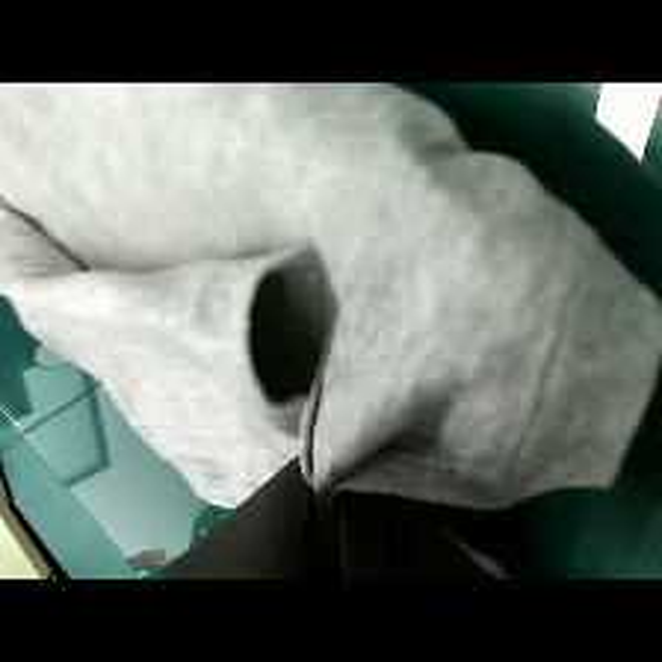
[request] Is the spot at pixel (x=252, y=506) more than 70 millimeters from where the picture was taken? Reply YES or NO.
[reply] YES
